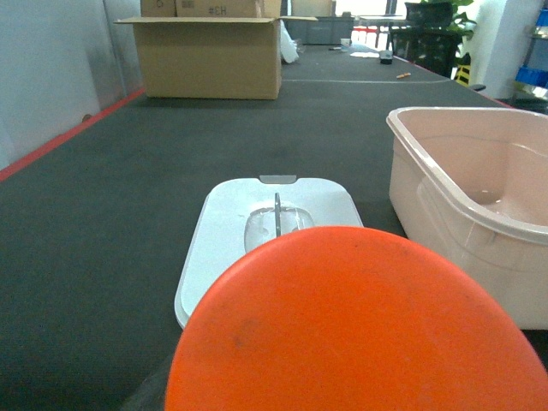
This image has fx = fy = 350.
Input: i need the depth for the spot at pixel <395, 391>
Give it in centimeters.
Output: 6.5 cm.
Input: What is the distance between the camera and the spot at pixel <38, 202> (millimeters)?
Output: 577 mm.
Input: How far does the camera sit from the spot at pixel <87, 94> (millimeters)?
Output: 1013 mm.
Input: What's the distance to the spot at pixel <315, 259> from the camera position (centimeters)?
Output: 8.4 cm.
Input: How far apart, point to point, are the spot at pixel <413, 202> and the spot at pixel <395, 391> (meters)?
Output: 0.398 m.
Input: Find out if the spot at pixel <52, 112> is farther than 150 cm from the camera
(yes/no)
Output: No.
